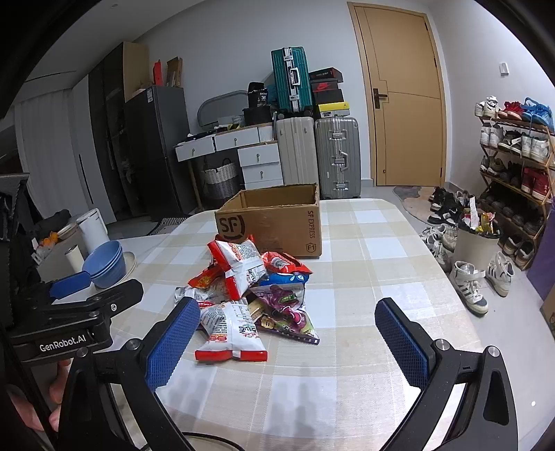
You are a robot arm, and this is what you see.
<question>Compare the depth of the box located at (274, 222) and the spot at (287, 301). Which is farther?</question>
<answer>the box located at (274, 222)</answer>
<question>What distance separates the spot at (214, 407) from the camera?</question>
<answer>about 0.199 meters</answer>
